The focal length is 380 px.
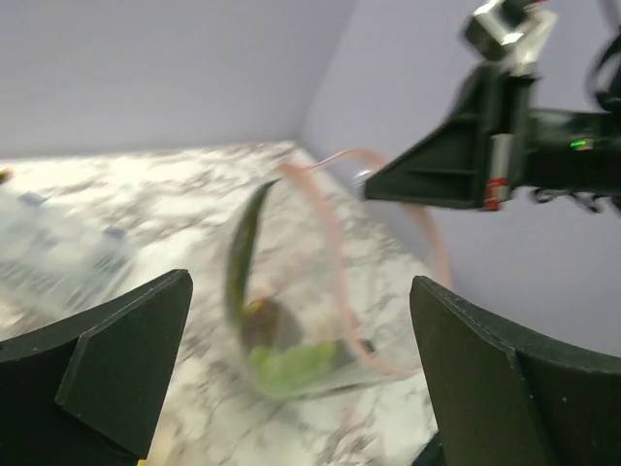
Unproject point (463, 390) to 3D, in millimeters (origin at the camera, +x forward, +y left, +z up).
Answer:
(95, -38, -39)

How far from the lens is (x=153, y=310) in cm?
11.7

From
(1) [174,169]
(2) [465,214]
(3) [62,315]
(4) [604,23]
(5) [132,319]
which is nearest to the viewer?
(5) [132,319]

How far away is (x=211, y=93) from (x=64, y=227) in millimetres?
394

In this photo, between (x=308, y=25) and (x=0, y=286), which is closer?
(x=0, y=286)

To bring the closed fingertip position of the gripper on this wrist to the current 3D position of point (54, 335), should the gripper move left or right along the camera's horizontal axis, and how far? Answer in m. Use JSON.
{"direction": "left", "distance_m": 0.052}

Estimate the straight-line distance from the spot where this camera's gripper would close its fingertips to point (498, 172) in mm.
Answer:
176

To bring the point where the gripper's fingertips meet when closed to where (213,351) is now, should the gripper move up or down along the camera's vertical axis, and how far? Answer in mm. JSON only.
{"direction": "down", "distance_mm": 134}

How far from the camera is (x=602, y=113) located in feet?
0.83

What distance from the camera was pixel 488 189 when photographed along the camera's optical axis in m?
0.26

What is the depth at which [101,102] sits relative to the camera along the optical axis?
2.102ft

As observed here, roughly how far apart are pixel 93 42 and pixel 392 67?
1.917 ft

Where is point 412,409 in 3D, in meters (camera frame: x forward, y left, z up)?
(0.566, -0.150, -0.257)

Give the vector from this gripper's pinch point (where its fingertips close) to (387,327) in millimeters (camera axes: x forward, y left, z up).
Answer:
(521, -138, -140)

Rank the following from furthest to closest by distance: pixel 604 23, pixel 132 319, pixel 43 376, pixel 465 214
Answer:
pixel 465 214, pixel 604 23, pixel 132 319, pixel 43 376

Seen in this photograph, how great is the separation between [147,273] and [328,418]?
1.072 ft

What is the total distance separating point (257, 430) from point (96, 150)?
0.57 meters

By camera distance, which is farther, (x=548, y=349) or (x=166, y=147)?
(x=166, y=147)

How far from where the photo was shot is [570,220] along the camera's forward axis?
681 millimetres

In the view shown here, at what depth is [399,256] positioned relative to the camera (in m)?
0.85

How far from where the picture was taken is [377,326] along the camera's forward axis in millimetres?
663

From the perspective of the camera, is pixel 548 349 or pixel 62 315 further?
pixel 62 315

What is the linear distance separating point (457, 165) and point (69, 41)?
58.4 cm

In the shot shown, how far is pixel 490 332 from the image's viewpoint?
0.09 meters

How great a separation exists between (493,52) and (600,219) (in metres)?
0.52

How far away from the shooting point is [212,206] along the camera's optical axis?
717 millimetres

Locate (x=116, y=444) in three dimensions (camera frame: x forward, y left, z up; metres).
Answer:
(0.096, 0.050, -0.053)
